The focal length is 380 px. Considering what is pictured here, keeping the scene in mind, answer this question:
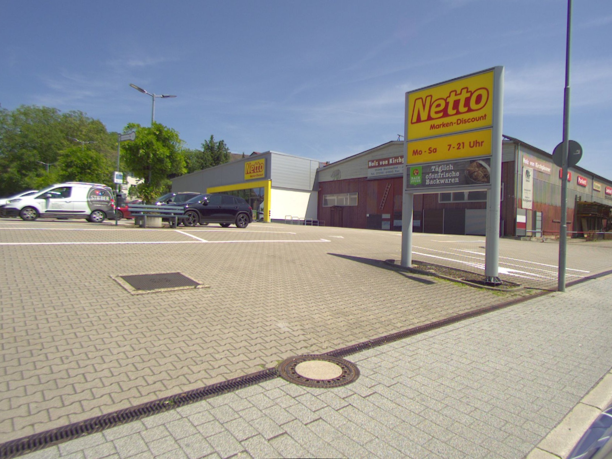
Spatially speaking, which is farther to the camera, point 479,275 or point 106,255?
point 479,275

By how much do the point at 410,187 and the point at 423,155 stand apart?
0.87 metres

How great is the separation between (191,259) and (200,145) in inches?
2716

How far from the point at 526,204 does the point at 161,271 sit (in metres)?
27.6

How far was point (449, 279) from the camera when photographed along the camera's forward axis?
8559 millimetres

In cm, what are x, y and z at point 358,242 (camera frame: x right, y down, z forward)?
(199, 47, 1425)

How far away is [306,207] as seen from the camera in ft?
134

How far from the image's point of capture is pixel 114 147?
47.8 ft

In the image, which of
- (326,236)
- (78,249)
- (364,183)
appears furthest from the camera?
(364,183)

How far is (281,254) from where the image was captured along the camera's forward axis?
392 inches

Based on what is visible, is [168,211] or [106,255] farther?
[168,211]

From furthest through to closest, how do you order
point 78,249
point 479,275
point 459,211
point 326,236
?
1. point 459,211
2. point 326,236
3. point 479,275
4. point 78,249

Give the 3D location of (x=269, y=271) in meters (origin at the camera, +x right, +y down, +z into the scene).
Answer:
(-0.74, 0.83, 7.77)

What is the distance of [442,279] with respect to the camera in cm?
853

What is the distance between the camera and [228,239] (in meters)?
11.6

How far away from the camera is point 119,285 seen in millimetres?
5819

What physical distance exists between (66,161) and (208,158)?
48.9 meters

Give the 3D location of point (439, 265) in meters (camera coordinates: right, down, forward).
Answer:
(3.66, 0.94, 10.38)

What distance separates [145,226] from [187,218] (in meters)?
3.19

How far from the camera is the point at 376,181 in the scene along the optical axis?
117 ft

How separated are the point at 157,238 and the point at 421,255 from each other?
26.3 feet

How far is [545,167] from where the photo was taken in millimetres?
29666
